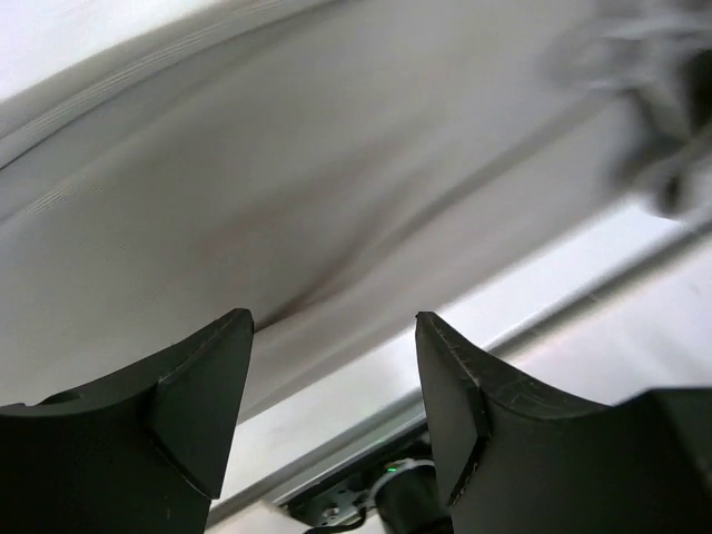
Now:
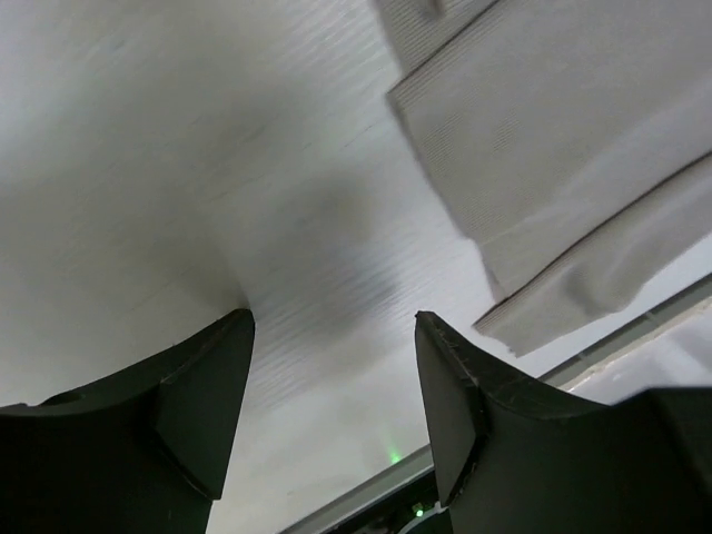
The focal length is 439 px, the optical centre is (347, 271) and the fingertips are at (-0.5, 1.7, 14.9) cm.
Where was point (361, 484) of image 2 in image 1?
[337, 440]
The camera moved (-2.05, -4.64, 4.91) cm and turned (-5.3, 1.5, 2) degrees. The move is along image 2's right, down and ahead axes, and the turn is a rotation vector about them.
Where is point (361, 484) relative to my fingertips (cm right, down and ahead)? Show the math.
Match in image 1: (337, 440)
Lens distortion: small
Without the rotation = (337, 440) rotated by (5.3, -1.5, -2) degrees = (331, 395)
Parallax in y = 395 - 484 = -89 px
Pixels from centre = 395 - 271 = 124 px
Depth = (focal length * move down - pixels from centre * move ahead) / parallax = (439 * (-4.64) - 124 * 4.91) / (-89) = (-2036.96 - 608.84) / (-89) = -2645.8 / (-89) = 29.7 cm
Right of the camera = (x - centre x) * depth / focal length = (361 - 347) * 29.7 / 439 = 0.9 cm
Down from the camera = (y - centre y) * depth / focal length = (484 - 271) * 29.7 / 439 = 14.4 cm
From the fingertips = (right, down, depth) - fingertips = (0.9, 14.4, 29.7) - (-0.5, 1.7, 14.9) = (1.4, 12.7, 14.8) cm
Between the fingers? no
